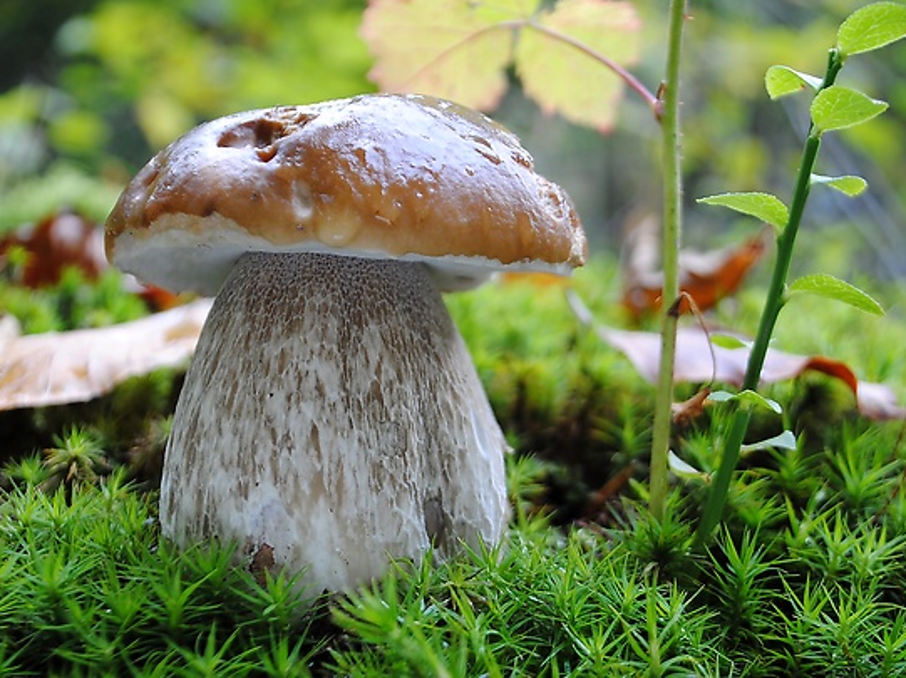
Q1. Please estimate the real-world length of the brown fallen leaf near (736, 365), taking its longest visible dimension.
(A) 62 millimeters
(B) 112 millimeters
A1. B

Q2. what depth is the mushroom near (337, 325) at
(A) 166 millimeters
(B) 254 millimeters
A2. B

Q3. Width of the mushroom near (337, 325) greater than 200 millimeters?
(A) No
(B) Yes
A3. A

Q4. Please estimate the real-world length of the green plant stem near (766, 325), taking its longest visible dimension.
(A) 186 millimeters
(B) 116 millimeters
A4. B

